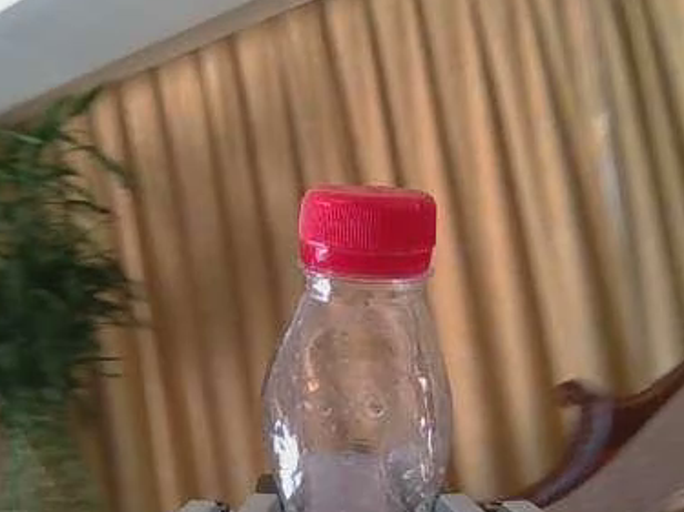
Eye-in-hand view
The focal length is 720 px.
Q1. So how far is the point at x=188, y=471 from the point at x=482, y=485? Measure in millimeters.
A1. 1141 mm

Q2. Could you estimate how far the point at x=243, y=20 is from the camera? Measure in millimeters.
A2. 2614 mm

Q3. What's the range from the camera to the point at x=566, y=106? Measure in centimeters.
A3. 219.5 cm

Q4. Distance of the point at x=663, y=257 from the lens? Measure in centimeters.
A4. 206.1 cm

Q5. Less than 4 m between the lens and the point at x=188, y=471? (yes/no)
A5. Yes

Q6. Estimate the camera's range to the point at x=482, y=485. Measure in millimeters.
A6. 2178 mm

